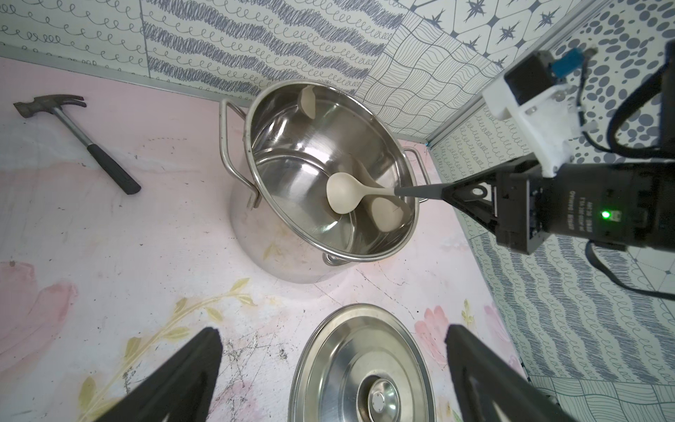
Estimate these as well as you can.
Tell me how much more distant the spot at [321, 39] is than the hammer at pixel [104, 165]. (Unit: cm) Reply in plain English.
The camera's distance to the spot at [321, 39] is greater than its distance to the hammer at pixel [104, 165] by 13.2 cm.
Depth to the spoon at pixel [341, 193], please. (Unit: cm) Reply in plain English.
Seen from the camera, the spoon at pixel [341, 193] lies at a depth of 47.1 cm.
What's the as-the-crow-flies distance from the spot at [194, 298] to the spot at [449, 353] in cm? Reply in plain English.
Measured point to point, the spot at [194, 298] and the spot at [449, 353] are 32.3 cm apart.
Need depth of the spot at [151, 325] from the camera. (Unit: cm) Reply in plain English.
The range from the camera to the spot at [151, 325] is 28.3 cm.
